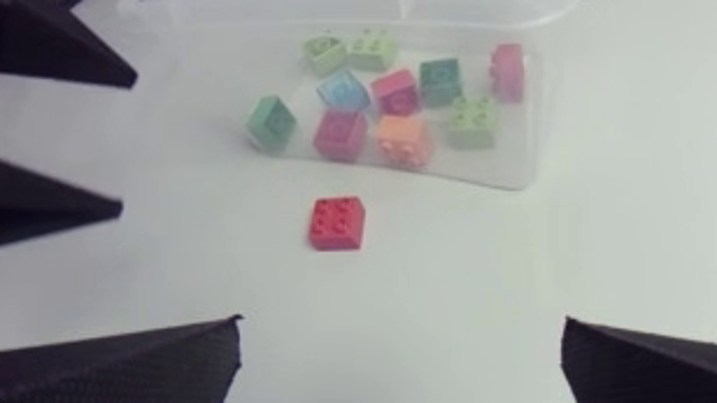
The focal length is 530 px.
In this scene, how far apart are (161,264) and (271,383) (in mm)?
149

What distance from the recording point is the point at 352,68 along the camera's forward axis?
27.9cm

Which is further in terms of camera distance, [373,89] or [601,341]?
[373,89]

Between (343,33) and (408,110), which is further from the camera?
(408,110)

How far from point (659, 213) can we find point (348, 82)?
0.214 m

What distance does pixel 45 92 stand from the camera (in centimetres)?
67.3

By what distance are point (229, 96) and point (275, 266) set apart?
4.95 inches

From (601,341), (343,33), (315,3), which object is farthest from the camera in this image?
(343,33)

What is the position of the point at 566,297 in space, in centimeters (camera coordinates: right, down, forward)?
(12.3, 5.8, 29.5)

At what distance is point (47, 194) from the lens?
173 millimetres

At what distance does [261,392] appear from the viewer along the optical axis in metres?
0.322

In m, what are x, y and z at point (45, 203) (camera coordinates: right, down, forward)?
(-0.116, 0.001, 0.171)

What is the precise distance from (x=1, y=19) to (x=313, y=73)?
17.7 centimetres

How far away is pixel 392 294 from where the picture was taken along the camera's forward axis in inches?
13.13

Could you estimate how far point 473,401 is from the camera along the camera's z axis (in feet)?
0.916

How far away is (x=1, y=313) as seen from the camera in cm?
44.6

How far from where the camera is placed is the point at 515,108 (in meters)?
0.274

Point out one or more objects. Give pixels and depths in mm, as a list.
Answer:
- duplo bricks (394, 94): 291 mm
- red brick (338, 224): 352 mm
